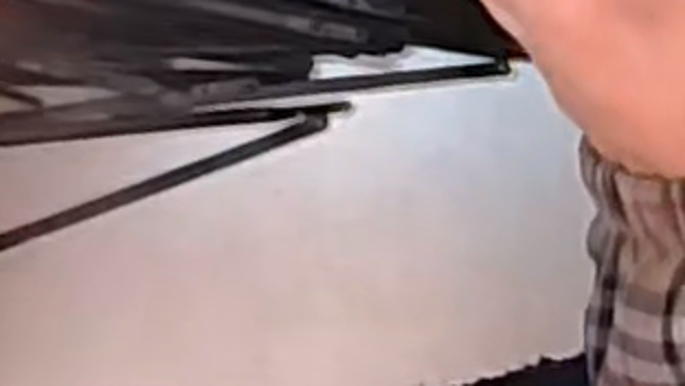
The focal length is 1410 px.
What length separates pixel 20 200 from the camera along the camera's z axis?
1.113 feet

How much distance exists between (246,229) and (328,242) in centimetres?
2.1

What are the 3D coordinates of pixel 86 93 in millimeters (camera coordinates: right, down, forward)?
(-62, -24, 341)

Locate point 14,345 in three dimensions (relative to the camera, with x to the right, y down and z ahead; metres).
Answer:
(-0.080, 0.037, 0.341)

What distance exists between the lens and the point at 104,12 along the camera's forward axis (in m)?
0.328

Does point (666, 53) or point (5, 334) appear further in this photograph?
point (5, 334)

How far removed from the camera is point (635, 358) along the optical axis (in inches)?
11.57

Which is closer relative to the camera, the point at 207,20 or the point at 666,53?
the point at 666,53

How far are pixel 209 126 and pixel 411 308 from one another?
0.225ft

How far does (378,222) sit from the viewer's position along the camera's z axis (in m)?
0.355

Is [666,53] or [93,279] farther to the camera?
[93,279]

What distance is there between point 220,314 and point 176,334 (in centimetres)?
1.2

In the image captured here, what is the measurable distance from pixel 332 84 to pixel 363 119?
0.039 ft

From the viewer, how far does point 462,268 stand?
1.178ft

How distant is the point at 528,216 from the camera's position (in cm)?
36.1

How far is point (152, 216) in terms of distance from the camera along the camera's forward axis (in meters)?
0.347

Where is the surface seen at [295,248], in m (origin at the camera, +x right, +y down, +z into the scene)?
(-0.012, 0.014, 0.351)

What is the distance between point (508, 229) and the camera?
360 mm

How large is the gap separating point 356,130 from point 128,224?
61 mm

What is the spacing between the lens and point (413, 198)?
35.6 centimetres

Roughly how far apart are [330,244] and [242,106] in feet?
0.135
